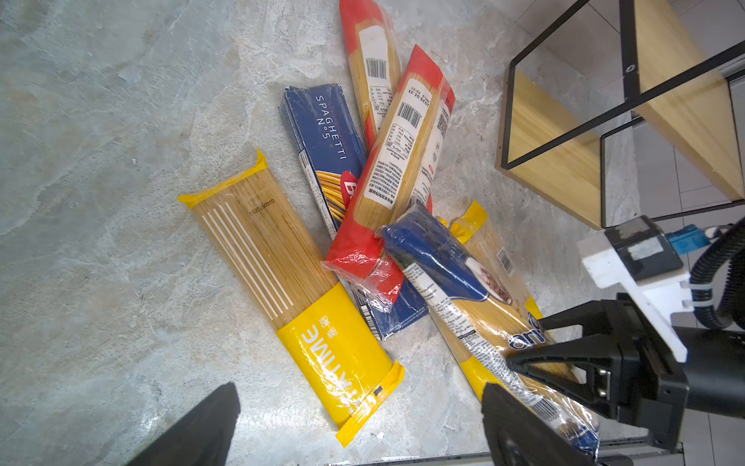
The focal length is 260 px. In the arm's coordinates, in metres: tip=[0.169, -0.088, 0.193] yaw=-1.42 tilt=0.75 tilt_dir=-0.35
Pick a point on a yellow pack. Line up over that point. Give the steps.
Yellow pack: pixel (254, 227)
Where the gripper would land: (292, 331)
Offset right in the image: about -0.037 m
Offset up in the image: about 0.089 m
Image right, in the arm's axes = (cos(yaw), sin(yaw)) = (cos(-1.42), sin(-1.42)) = (0.150, -0.989)
Image up, in the arm's axes = (-sin(yaw), cos(yaw)) = (0.989, 0.150)
Move = offset right * image right + offset up * image up = -0.037 * (0.150, -0.989) + 0.089 * (0.989, 0.150) = (0.082, 0.050) m
New position = tip + move = (0.169, -0.088) + (0.082, 0.050) = (0.251, -0.038) m
Distance to move = sqrt(0.082^2 + 0.050^2) = 0.096 m
Lined up before the move (within 0.02 m)? 0.096 >= 0.02, so no
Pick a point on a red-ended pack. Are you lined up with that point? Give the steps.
Red-ended pack: pixel (404, 154)
Where the gripper would land: (292, 331)
Offset right in the image: about 0.110 m
Offset up in the image: about 0.173 m
Image right, in the arm's axes = (cos(yaw), sin(yaw)) = (cos(-1.42), sin(-1.42)) = (0.150, -0.989)
Image up, in the arm's axes = (-sin(yaw), cos(yaw)) = (0.989, 0.150)
Move = offset right * image right + offset up * image up = 0.110 * (0.150, -0.989) + 0.173 * (0.989, 0.150) = (0.188, -0.083) m
New position = tip + move = (0.169, -0.088) + (0.188, -0.083) = (0.357, -0.171) m
Distance to move = sqrt(0.188^2 + (-0.083)^2) = 0.206 m
Lined up (within 0.02 m)? 0.206 >= 0.02, so no
